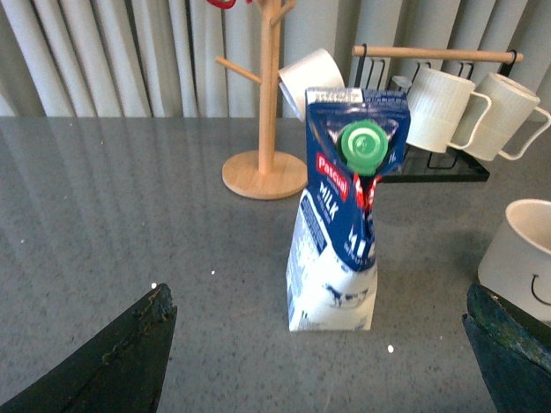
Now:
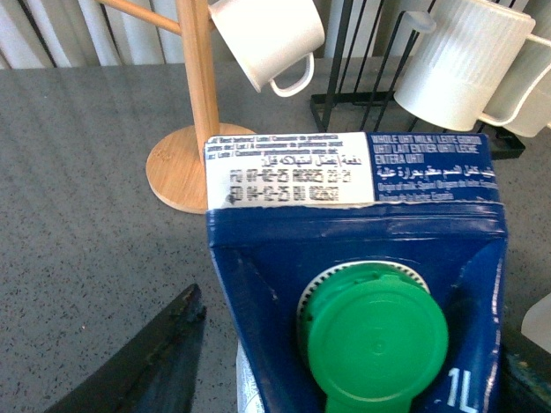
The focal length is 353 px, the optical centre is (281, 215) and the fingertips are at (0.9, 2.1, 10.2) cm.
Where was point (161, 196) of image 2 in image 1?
[233, 187]
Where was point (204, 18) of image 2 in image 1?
[275, 76]
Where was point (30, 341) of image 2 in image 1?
[154, 255]
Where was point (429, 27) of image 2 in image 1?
[407, 84]
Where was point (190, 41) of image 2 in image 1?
[266, 89]
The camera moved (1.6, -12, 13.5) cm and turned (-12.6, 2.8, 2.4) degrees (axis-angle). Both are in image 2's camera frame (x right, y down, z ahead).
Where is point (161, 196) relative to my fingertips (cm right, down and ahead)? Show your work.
Match in image 1: (233, 187)
Lens distortion: small
With the camera's turn undone = (233, 187) rotated by (12.6, -2.8, -2.4) degrees = (210, 108)
Disparity in y = 108 - 196 = -88 px
Pixels from centre = 108 - 215 = -107 px
Depth = (focal length * move down - pixels from centre * move ahead) / disparity = (353 * (-12) - (-107) * 13.5) / (-88) = (-4236 - (-1444.5)) / (-88) = -2791.5 / (-88) = 31.7 cm
Right of the camera = (x - centre x) * depth / focal length = (161 - 281) * 31.7 / 353 = -10.8 cm
Down from the camera = (y - centre y) * depth / focal length = (196 - 215) * 31.7 / 353 = -1.7 cm
From the fingertips = (right, down, depth) - fingertips = (-10.8, -1.7, 31.7) - (0.9, 2.1, 10.2) = (-11.7, -3.8, 21.5) cm
Between the fingers? no
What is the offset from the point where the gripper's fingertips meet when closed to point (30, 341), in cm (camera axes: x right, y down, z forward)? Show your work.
Match in image 1: (154, 255)
Lens distortion: small
With the camera's turn undone = (154, 255) rotated by (12.6, -2.8, -2.4) degrees = (135, 183)
Disparity in y = 183 - 341 = -158 px
Pixels from centre = 183 - 215 = -32 px
Depth = (focal length * move down - pixels from centre * move ahead) / disparity = (353 * (-12) - (-32) * 13.5) / (-158) = (-4236 - (-432)) / (-158) = -3804 / (-158) = 24.1 cm
Right of the camera ~ -17.4 cm
Down from the camera ~ 8.7 cm
From the fingertips = (right, down, depth) - fingertips = (-17.4, 8.7, 24.1) - (0.9, 2.1, 10.2) = (-18.3, 6.6, 13.9) cm
Between the fingers? no
